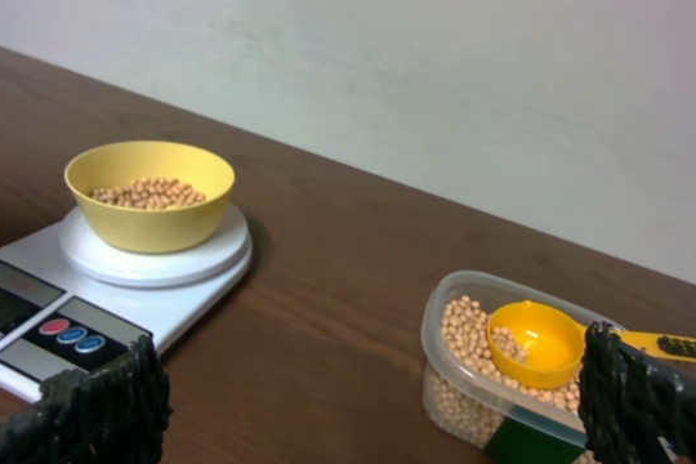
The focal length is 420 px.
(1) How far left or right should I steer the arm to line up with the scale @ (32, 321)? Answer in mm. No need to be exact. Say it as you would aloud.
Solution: Left by two hundred eleven millimetres.
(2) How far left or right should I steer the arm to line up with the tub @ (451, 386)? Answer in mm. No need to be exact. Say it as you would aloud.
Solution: Right by fifty-three millimetres.
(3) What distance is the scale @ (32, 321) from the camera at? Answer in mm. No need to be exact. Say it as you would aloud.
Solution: Two hundred sixty-three millimetres.
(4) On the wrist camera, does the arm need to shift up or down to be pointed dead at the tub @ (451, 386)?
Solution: Down.
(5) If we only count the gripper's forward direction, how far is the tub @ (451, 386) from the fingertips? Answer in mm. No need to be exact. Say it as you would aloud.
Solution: One hundred twenty millimetres.
